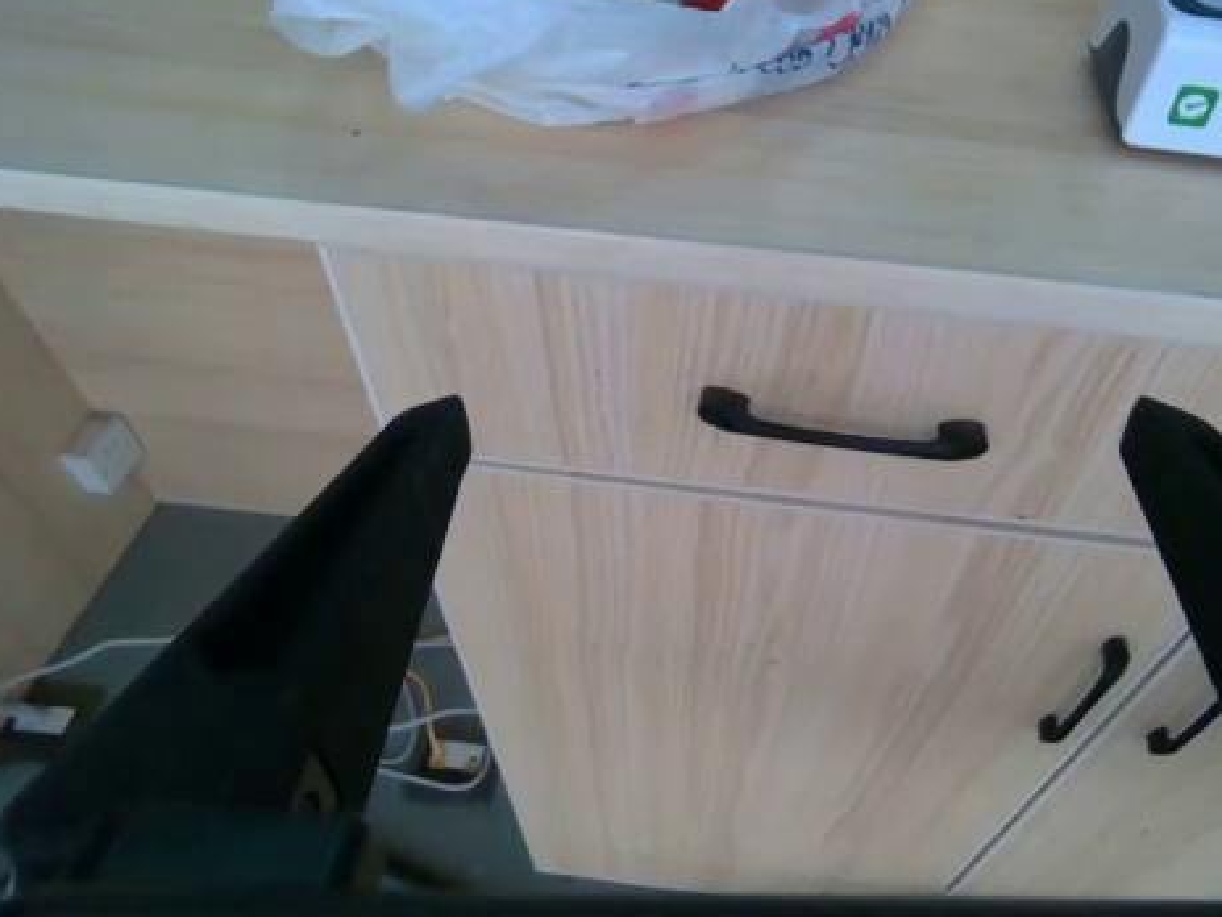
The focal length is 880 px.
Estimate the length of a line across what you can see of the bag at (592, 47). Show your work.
Physical size ≈ 24.2 cm
Edges: (301, 47), (867, 47)
Apparent size = 867 - 301 = 566 px
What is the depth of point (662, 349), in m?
0.355
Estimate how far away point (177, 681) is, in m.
0.078
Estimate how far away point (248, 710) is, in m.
0.077
